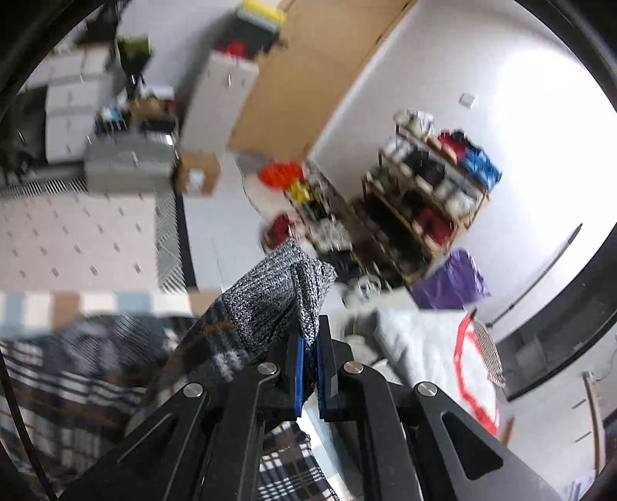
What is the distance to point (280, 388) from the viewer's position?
0.070 m

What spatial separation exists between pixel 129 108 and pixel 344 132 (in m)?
1.738

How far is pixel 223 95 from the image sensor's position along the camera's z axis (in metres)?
0.968

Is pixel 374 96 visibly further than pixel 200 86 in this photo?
Yes

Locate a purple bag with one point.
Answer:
(451, 285)

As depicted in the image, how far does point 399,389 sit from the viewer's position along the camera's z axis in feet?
0.220

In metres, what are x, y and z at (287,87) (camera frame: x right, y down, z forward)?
(-0.146, -1.404, 1.496)

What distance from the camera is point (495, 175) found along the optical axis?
73.4 cm

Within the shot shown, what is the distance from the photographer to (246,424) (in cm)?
5.1

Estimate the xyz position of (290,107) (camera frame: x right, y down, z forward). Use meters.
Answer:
(-0.125, -1.316, 1.673)

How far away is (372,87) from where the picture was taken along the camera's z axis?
5.197 ft

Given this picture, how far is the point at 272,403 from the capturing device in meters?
0.064

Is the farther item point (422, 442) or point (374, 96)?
point (374, 96)

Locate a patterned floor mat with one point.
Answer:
[77,235]

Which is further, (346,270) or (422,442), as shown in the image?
(346,270)

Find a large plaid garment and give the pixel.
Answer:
(77,370)

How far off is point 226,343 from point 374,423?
3.55 inches

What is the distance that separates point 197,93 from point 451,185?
1315 millimetres

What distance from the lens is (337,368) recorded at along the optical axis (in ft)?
0.256
